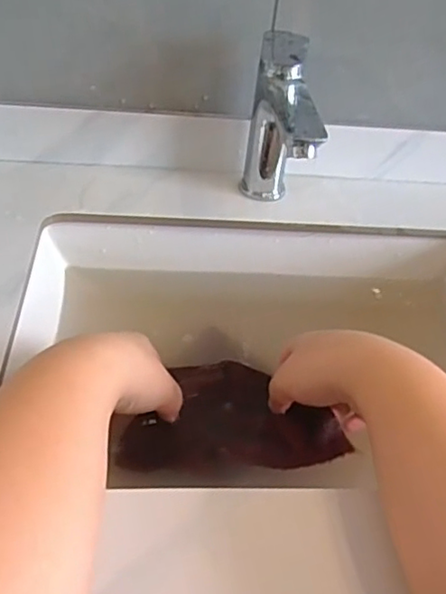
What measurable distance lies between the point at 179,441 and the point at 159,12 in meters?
0.40

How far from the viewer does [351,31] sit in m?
0.62

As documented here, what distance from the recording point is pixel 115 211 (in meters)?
0.60

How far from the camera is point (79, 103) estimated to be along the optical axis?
632 millimetres

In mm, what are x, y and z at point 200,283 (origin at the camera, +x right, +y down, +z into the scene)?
(-26, -15, 703)

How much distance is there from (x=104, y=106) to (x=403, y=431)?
452mm

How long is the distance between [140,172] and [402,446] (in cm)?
42.6

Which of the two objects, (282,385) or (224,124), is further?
(224,124)

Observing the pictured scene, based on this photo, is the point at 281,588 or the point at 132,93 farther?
the point at 132,93

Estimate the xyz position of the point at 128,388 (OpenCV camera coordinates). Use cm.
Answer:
(-6.2, 6.1, 40.3)

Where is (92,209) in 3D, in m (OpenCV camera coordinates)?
(-0.128, -0.085, 0.600)

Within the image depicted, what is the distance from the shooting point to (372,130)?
66.6 centimetres

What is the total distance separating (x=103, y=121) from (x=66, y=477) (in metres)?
0.43

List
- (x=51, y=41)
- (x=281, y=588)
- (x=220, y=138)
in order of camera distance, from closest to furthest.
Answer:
(x=281, y=588) < (x=51, y=41) < (x=220, y=138)

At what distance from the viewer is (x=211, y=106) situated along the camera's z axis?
64.1 centimetres

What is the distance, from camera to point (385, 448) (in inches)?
14.53

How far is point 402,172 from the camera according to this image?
696 millimetres

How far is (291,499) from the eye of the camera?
37.9cm

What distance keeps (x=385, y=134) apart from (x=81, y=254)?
1.147 ft

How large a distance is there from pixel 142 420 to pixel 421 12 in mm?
479

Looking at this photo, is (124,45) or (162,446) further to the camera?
(124,45)

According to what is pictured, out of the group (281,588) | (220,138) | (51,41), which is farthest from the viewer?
(220,138)

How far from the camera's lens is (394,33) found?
0.63m
